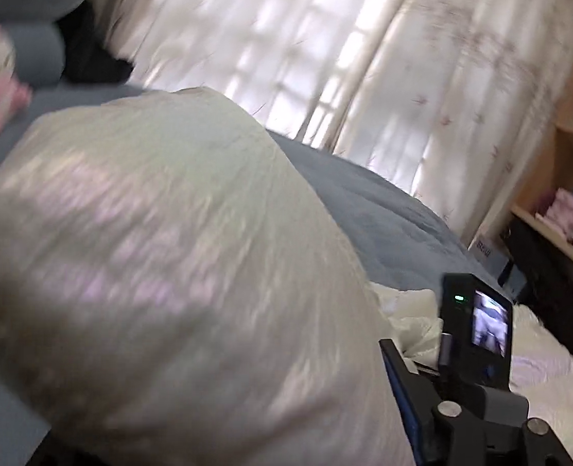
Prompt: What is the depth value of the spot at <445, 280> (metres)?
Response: 0.217 metres.

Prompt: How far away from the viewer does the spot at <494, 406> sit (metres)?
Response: 0.129 metres.

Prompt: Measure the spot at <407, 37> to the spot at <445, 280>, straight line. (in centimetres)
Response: 122.9 centimetres.

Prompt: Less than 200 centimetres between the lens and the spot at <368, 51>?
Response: Yes.

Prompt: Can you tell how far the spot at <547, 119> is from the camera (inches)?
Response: 41.4 inches.

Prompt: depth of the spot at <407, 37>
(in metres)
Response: 1.039 metres.

